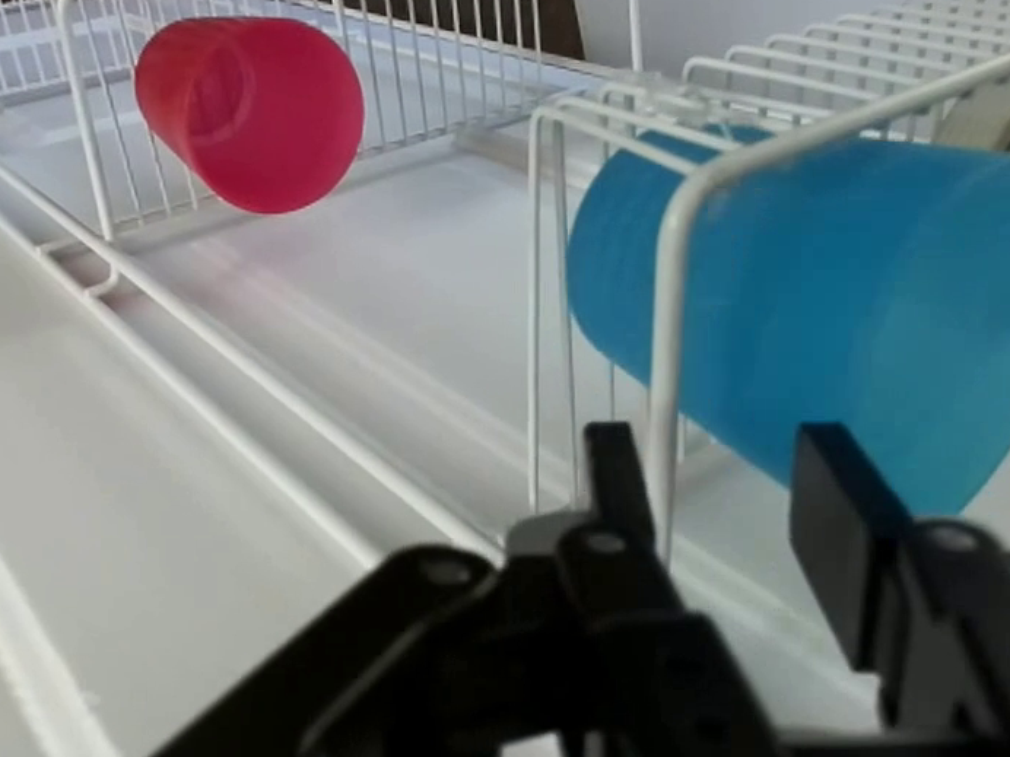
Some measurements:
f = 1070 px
Q: If a vertical line is drawn on the image halfway between the plain blue cup located at (888, 251) and the bright pink cup located at (245, 80), is the bright pink cup located at (245, 80) to its left or right?
A. right B. left
A: B.
Q: Does moving the plain blue cup located at (888, 251) rightward, as the camera sees it, eat into the gap between it and the bright pink cup located at (245, 80)?
A. no B. yes
A: A.
Q: With two side-by-side cameras at this spot, which would have the bigger pixel offset between views: the plain blue cup located at (888, 251) or the bright pink cup located at (245, 80)?
A. the bright pink cup B. the plain blue cup
A: B.
Q: Suppose a laser rangefinder on the camera measures both. Which reflection returns later, the plain blue cup located at (888, 251) or the bright pink cup located at (245, 80)?
A. the plain blue cup B. the bright pink cup
A: B.
